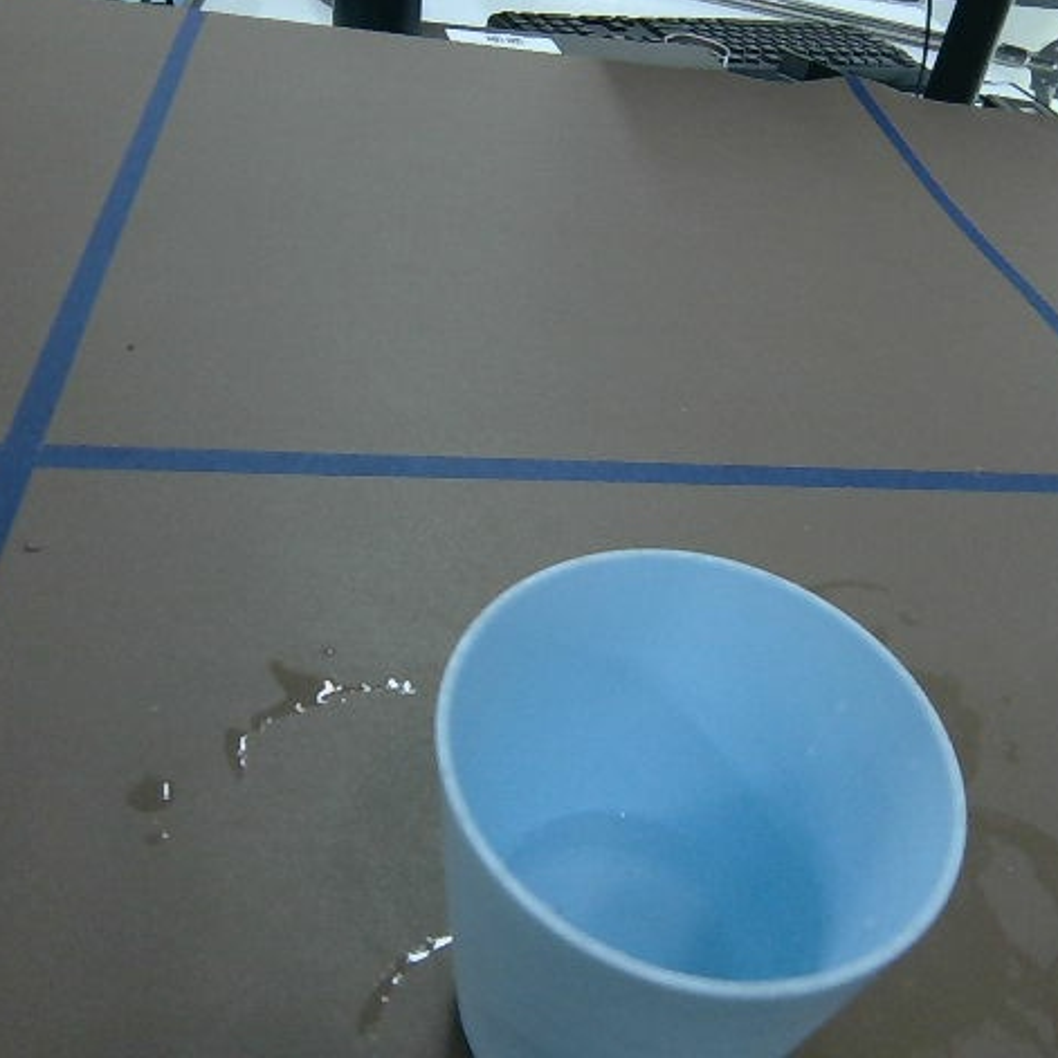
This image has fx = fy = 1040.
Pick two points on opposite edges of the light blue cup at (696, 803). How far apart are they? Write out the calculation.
Real span ≈ 7.3 cm
Edge pixels: (443, 803), (964, 803)
Apparent span = 964 - 443 = 521 px
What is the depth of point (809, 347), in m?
0.411
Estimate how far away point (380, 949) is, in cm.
20.3
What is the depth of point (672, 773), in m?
0.203
